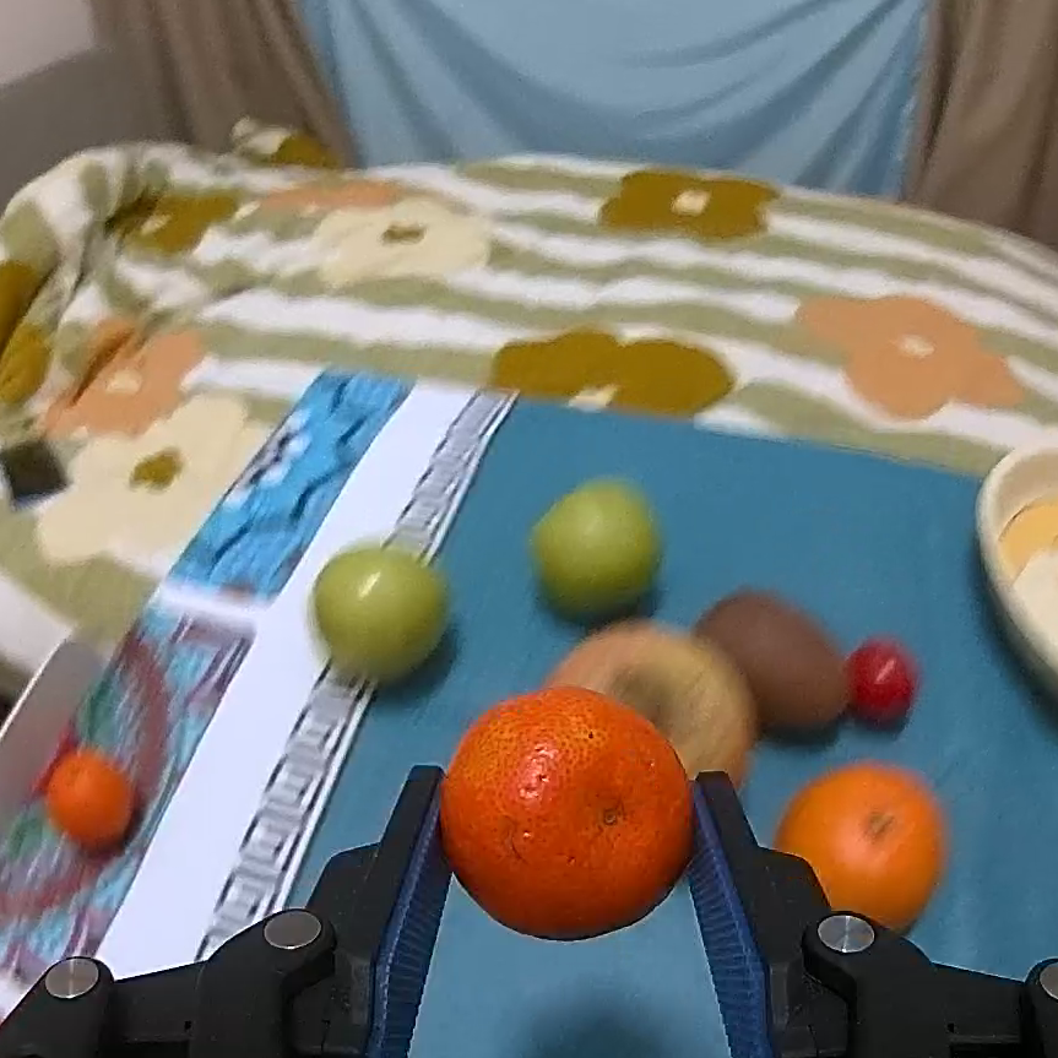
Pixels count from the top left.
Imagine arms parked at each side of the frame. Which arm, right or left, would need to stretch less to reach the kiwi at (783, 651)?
right
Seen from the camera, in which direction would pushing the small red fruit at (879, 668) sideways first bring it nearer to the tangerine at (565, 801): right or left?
left
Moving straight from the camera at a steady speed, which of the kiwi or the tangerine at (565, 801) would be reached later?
the kiwi
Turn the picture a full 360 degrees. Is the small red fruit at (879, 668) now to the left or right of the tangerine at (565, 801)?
right
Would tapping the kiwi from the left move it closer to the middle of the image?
no
